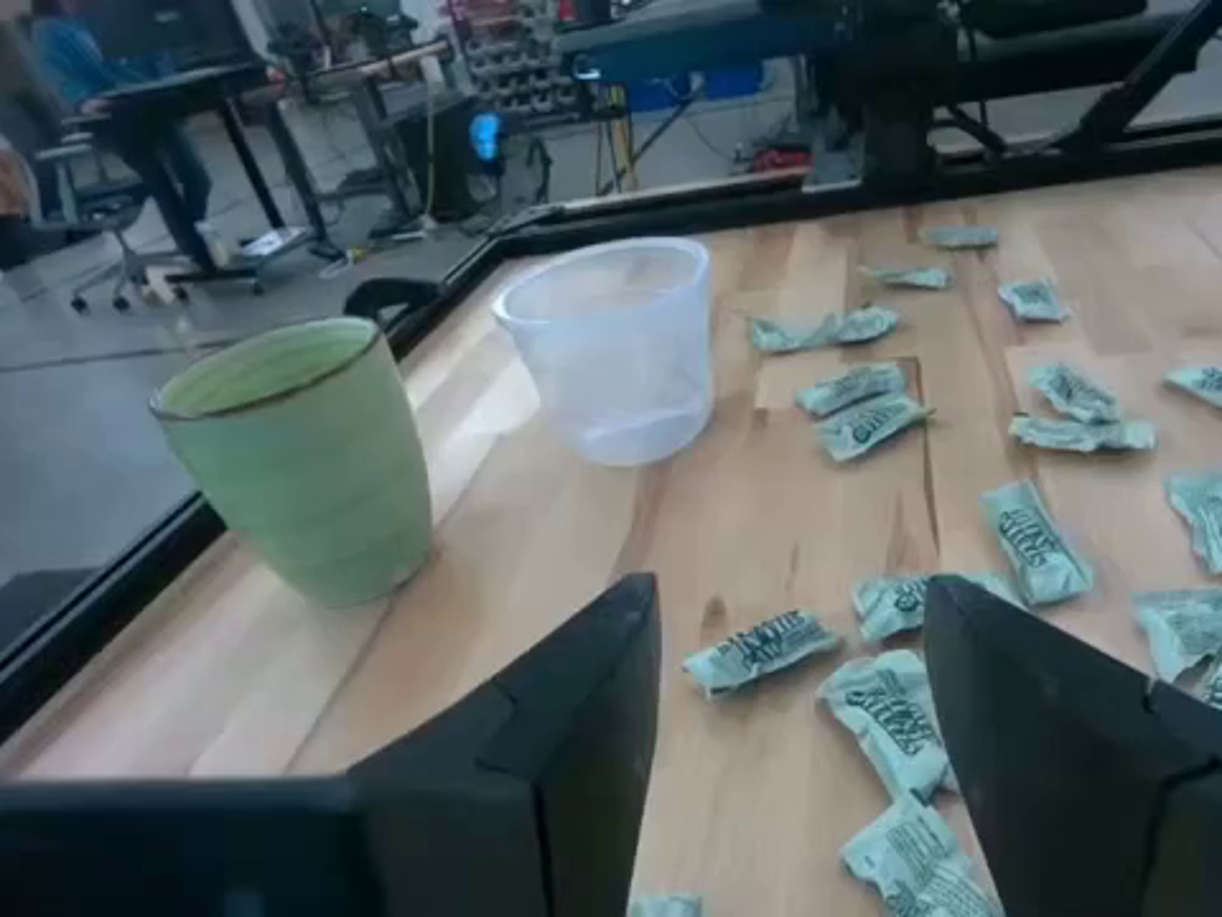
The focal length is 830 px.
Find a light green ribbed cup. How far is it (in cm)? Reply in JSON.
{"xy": [286, 416], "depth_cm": 26.4}
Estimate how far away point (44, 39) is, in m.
3.12
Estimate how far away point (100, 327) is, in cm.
304.7
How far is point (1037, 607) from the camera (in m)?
0.23
